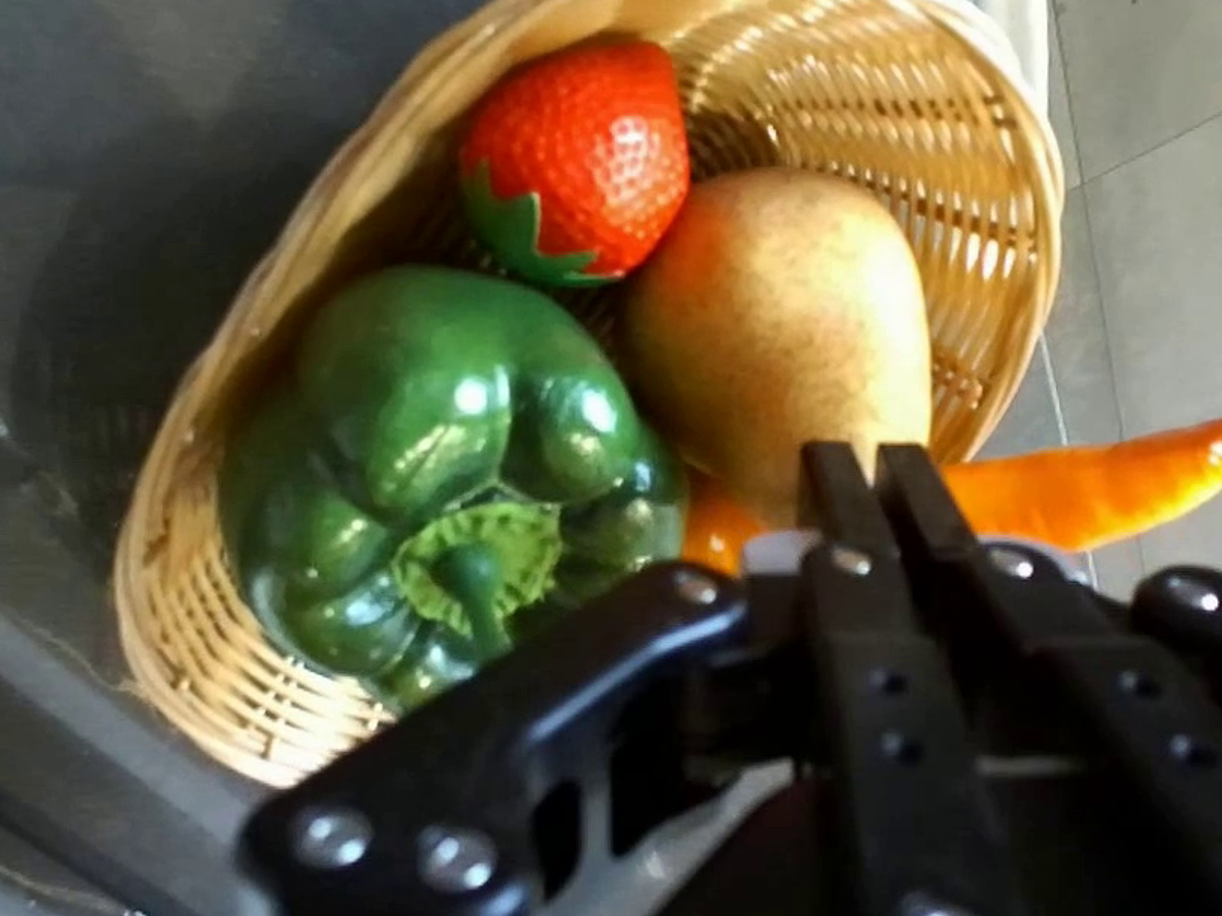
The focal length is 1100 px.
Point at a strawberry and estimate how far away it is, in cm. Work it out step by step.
Pixel: (597, 149)
Edge pixels: (553, 53), (595, 283)
Size in the image = sqrt((595 - 553)**2 + (283 - 53)**2) = 234 px
True size ~ 4.1 cm
Depth = focal length * true size / size in the image = 1100 * 4.1 / 234 = 19.3 cm
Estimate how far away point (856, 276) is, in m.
0.20
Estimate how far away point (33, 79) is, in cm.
21.1
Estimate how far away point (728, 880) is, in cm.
8.4
